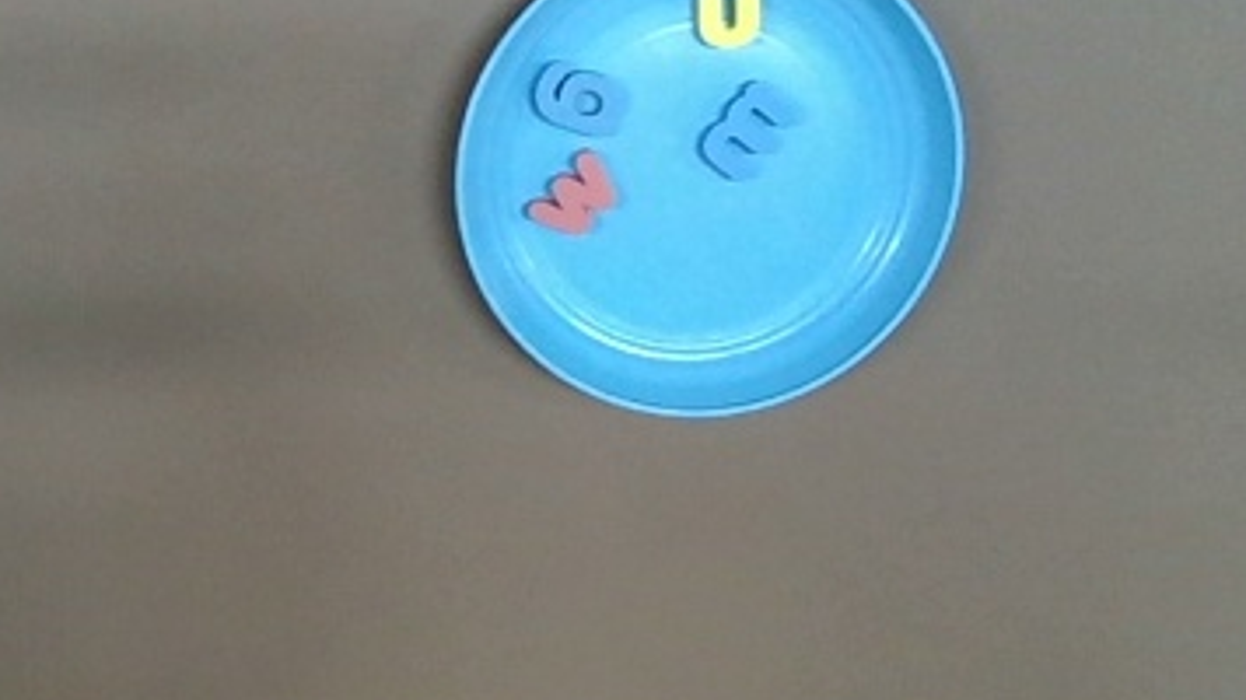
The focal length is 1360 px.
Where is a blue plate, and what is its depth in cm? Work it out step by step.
Pixel: (712, 138)
Endpoints: (456, 169), (960, 169)
Apparent size = 960 - 456 = 504 px
Physical size ≈ 19.6 cm
Depth = focal length · physical size / apparent size = 1360 · 19.6 / 504 = 52.9 cm
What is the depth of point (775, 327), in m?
0.558
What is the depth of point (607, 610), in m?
0.611
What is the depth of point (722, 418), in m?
0.581
